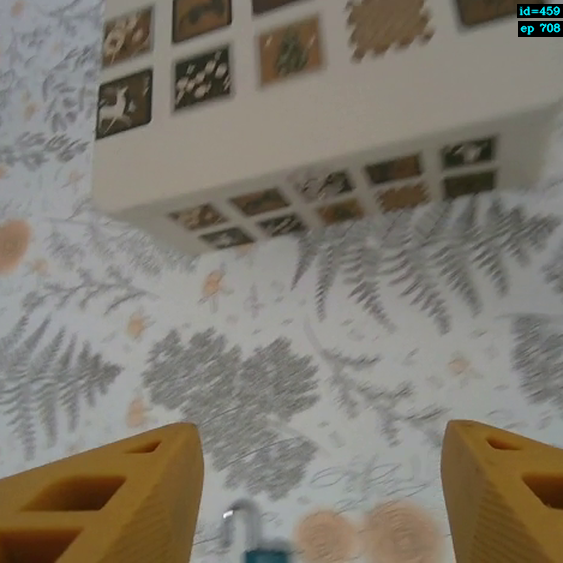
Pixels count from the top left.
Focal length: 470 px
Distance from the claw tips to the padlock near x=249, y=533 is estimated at 206 mm.
